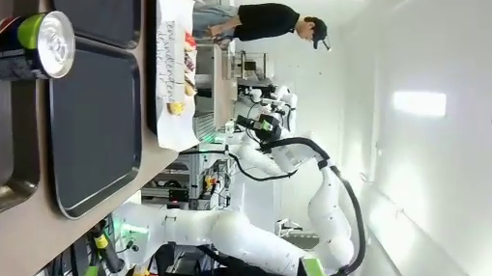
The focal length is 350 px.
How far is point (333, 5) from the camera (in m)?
4.221
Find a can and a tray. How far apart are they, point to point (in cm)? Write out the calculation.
Can: pixel (14, 48), depth ≈ 21.8 cm
Tray: pixel (94, 104), depth ≈ 55.5 cm
Gap in the image plane ≈ 4.1 cm
Depth gap = 55.5 - 21.8 = 33.7 cm
Distance = √(gap in the image plane² + depth gap²) = √(4.1² + 33.7²) = 33.9 cm
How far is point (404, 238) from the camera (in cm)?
300.0
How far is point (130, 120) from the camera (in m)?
0.721
